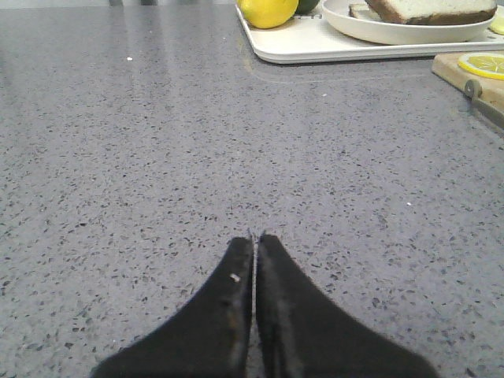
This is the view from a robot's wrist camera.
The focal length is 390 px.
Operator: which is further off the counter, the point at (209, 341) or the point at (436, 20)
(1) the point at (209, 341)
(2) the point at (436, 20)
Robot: (1)
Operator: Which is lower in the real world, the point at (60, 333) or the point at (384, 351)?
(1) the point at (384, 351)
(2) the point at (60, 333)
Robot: (2)
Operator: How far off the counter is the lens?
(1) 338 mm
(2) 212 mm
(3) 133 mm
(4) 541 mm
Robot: (3)
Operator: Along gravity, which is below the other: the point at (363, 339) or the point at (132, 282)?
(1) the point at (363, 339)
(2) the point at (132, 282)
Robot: (2)
